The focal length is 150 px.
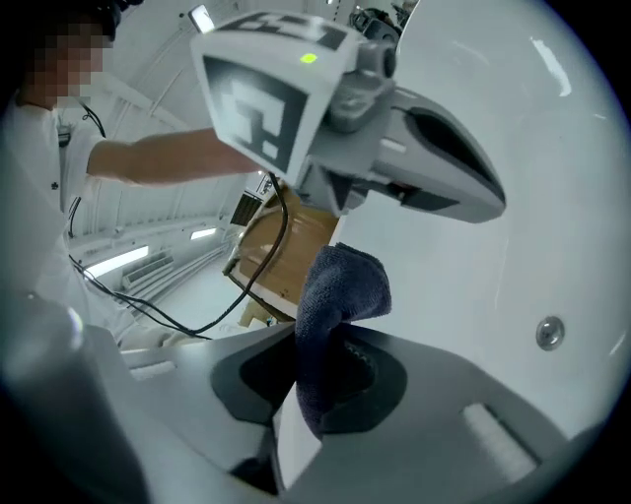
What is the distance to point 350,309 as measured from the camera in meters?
0.085

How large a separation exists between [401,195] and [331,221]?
0.686ft

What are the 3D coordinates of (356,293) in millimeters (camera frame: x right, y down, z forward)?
(24, 27, 84)

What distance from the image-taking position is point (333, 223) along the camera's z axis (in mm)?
290

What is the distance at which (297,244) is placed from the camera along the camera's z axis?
0.966ft

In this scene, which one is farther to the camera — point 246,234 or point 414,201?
point 246,234

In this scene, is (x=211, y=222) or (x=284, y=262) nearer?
(x=284, y=262)

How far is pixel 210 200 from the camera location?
3.370m

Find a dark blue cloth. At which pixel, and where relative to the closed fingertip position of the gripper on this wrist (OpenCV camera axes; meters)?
(339, 286), offset (0.020, -0.031, -0.024)

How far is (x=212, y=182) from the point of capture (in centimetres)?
308.6

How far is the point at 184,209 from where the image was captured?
2.598m

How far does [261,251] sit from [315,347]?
0.249 m

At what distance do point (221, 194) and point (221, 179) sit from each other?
496 millimetres

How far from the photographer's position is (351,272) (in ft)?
0.283

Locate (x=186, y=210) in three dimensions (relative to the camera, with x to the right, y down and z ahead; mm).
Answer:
(-2905, -877, 2670)

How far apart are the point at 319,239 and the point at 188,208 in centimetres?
387.8

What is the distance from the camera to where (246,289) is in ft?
0.981

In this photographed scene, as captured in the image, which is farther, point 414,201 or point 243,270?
point 243,270
